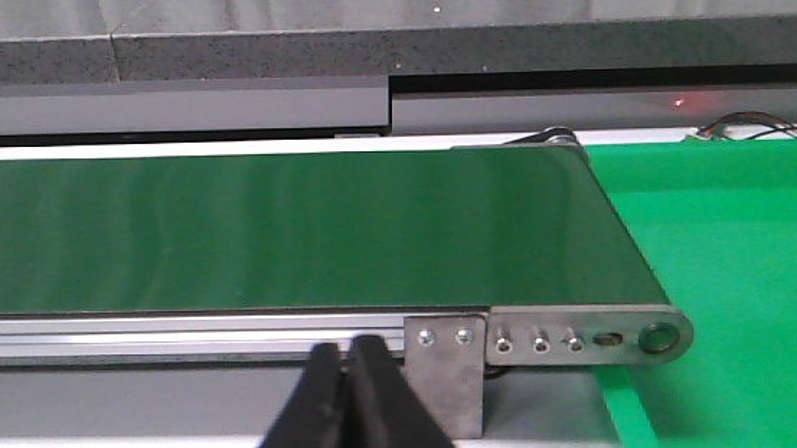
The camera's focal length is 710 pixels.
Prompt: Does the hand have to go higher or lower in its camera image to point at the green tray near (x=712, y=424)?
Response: Down

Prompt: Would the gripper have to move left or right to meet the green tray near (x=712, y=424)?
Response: Right

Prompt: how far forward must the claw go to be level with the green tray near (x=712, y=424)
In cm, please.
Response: ~16.5 cm

